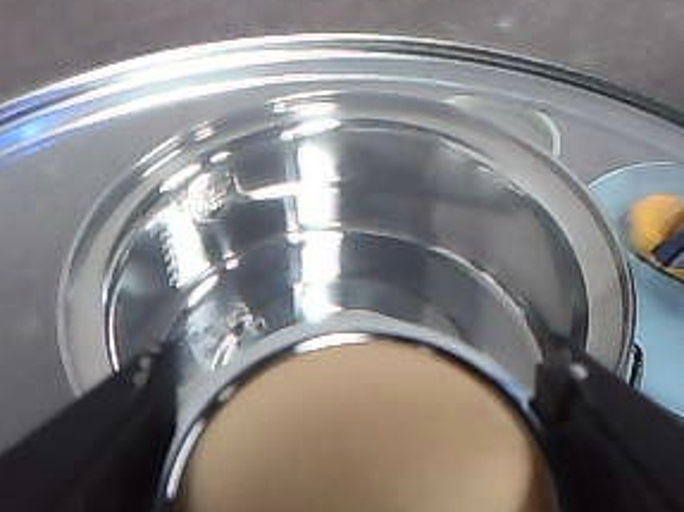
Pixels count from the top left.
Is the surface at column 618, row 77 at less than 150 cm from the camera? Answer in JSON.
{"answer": true}
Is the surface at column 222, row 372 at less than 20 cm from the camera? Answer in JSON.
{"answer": true}
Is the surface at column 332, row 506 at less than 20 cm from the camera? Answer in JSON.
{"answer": true}
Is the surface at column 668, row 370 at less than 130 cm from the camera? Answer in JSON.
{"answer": true}
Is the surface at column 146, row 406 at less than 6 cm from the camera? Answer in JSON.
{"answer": false}
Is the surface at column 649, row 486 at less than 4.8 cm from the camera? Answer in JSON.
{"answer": false}
